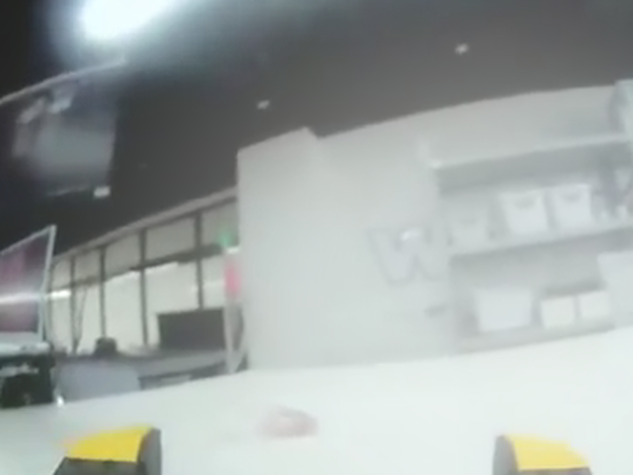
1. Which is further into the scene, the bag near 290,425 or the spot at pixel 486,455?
The bag near 290,425 is more distant.
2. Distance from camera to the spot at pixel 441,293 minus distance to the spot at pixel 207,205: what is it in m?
Something like -1.47 m.
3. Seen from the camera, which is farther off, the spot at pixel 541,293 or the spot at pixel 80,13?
The spot at pixel 541,293 lies farther out.
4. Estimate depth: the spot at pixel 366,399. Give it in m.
Roughly 0.62 m.
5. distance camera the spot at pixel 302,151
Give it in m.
About 3.22 m from the camera.
